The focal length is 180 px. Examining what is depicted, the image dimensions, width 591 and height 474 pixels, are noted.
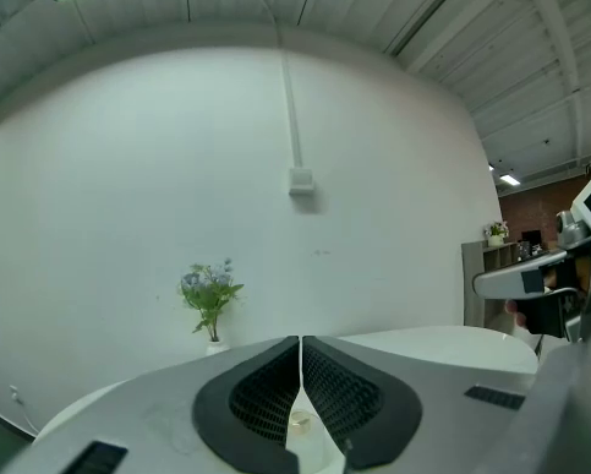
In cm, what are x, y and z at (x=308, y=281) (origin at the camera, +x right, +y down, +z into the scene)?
(4.6, 14.9, 61.2)

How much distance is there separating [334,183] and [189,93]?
695 millimetres

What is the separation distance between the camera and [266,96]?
2.169 ft

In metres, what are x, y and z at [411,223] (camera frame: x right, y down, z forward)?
(0.516, -0.065, 0.747)

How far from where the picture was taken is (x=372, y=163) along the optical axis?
73.5 cm

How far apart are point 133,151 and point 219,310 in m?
0.647

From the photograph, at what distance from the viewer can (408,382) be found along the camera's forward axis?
52mm

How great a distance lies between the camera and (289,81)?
0.696 meters

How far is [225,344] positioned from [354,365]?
42.6 centimetres

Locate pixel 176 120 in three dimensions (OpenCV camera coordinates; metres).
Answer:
(-0.442, -0.444, 0.566)

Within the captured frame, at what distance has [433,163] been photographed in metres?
0.845

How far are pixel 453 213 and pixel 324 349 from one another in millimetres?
1150

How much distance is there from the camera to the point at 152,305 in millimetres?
479

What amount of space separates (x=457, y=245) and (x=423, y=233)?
290 mm

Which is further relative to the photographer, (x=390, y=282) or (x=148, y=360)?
(x=390, y=282)

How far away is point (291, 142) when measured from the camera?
0.657 meters

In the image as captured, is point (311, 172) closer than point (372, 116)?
Yes

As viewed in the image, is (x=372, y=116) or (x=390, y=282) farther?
(x=372, y=116)

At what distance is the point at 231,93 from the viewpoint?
0.628 m

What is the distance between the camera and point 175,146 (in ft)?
1.825

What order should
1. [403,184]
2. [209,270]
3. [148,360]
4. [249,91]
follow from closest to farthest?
[209,270], [148,360], [249,91], [403,184]

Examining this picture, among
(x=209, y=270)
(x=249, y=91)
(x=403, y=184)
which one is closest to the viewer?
(x=209, y=270)

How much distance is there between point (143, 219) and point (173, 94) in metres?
0.528
